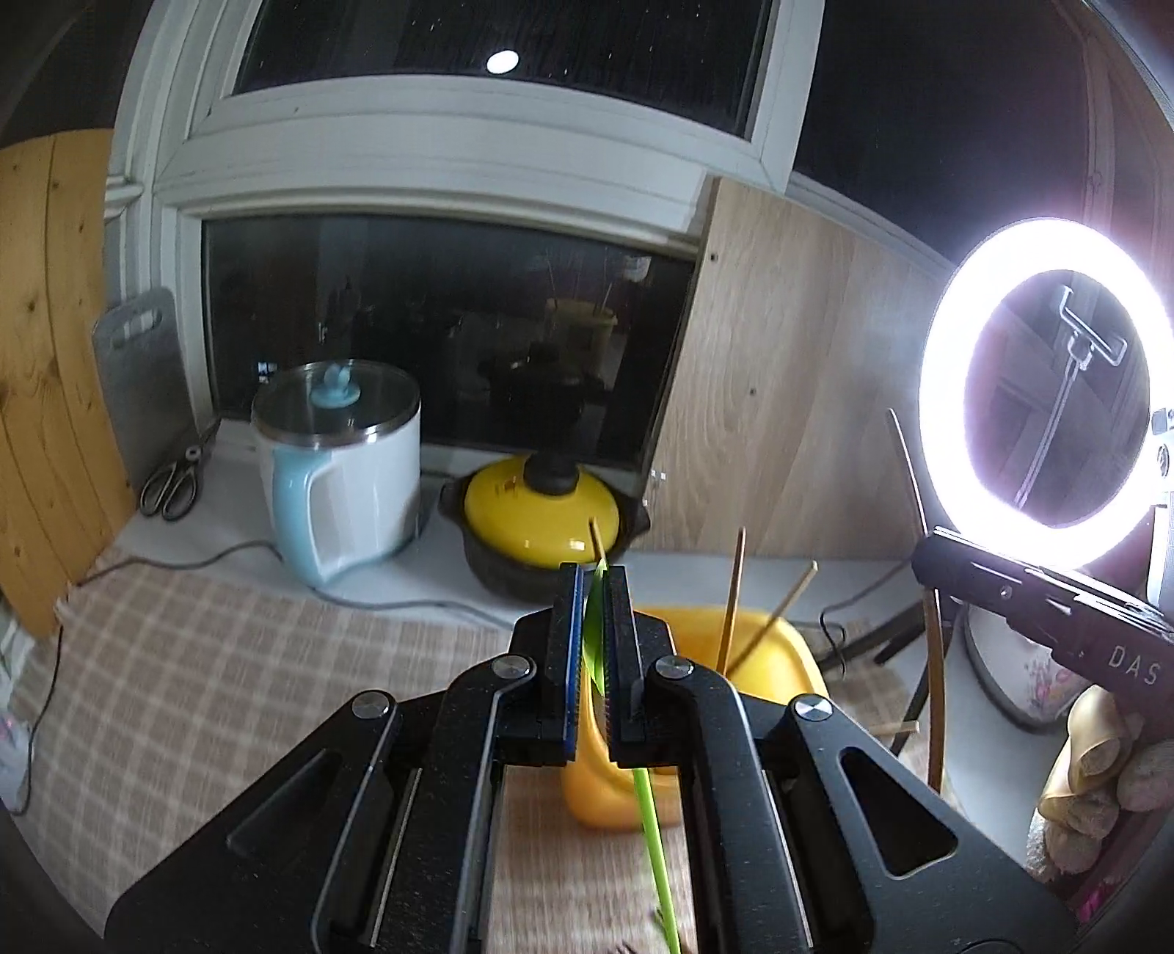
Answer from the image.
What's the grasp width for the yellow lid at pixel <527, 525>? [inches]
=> 3.8 inches
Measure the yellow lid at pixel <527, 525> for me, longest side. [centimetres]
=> 14.1 centimetres
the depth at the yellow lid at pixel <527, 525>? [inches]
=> 14.6 inches
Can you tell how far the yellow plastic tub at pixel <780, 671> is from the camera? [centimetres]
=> 24.8 centimetres
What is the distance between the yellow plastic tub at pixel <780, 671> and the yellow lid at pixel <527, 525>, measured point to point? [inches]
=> 8.9 inches
